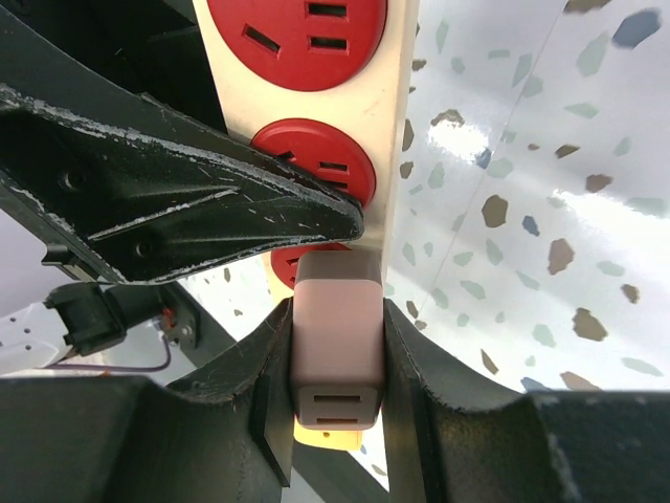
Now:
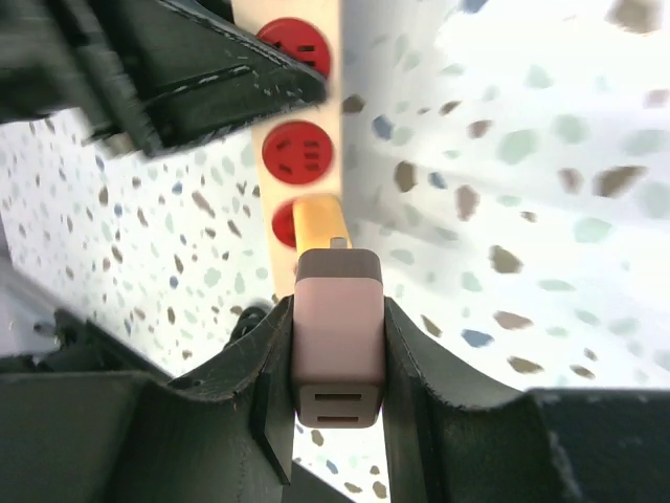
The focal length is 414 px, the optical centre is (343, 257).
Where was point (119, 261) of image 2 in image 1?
hidden
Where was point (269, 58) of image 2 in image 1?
moved
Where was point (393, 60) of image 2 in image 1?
[508, 80]
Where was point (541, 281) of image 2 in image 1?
[626, 357]
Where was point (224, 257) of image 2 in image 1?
hidden
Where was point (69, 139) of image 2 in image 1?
hidden
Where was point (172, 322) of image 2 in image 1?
[227, 282]
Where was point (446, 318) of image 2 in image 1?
[508, 361]
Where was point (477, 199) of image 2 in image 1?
[574, 256]
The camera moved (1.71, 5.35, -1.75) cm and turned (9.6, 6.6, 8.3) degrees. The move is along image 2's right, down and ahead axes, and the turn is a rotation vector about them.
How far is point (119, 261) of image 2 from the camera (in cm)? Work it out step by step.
Same point in image 1: hidden, so can't triangulate
Estimated depth ≈ 46.4 cm
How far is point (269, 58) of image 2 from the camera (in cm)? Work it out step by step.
Same point in image 1: it moved, so can't triangulate
Estimated depth ≈ 18.0 cm
